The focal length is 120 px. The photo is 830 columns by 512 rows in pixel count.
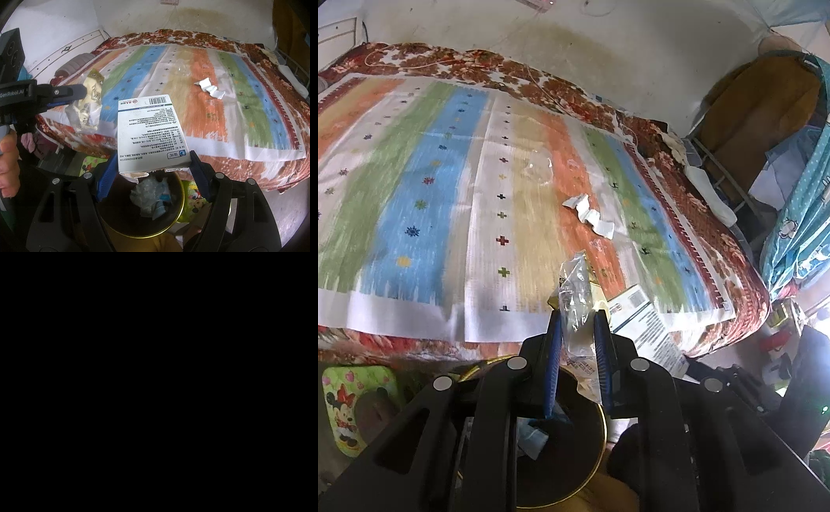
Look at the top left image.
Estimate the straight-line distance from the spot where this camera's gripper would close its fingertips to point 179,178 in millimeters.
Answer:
188

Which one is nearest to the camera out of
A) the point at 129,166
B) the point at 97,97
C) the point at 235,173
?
the point at 129,166

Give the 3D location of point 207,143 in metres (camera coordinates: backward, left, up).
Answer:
(-0.270, -0.131, -0.051)

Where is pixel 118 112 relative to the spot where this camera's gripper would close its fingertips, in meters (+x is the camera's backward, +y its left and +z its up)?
(-0.011, 0.043, 0.049)

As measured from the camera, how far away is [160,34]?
1009 millimetres

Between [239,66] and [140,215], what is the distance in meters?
0.97

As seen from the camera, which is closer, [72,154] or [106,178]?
[106,178]

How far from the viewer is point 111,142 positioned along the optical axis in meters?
0.34

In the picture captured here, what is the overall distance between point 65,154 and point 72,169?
146 millimetres

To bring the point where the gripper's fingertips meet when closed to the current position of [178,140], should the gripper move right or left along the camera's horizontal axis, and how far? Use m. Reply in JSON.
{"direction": "right", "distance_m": 0.024}

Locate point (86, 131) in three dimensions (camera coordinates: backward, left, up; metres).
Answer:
(-0.123, 0.079, -0.011)

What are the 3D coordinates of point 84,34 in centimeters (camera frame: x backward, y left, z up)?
(-93.5, 82.8, 104.8)

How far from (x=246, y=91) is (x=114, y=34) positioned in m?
1.59

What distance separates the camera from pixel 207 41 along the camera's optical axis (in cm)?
81.2

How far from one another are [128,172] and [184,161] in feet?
0.17

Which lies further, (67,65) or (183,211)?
(67,65)

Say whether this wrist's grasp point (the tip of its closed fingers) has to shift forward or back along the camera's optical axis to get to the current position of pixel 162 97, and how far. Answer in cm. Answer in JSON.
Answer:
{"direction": "forward", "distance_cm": 2.7}

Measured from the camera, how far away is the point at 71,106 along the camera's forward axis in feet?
0.36

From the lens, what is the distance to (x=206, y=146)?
0.27m

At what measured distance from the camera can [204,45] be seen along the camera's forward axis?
79.3 centimetres

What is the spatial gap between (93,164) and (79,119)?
0.60 metres

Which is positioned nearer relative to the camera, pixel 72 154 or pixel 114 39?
pixel 72 154

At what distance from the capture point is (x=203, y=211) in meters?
0.36

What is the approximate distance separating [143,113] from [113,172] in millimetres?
74

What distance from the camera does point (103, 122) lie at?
35.1cm

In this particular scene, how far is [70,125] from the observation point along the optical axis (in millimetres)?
394

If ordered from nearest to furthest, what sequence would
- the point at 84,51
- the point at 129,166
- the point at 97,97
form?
the point at 129,166 < the point at 97,97 < the point at 84,51
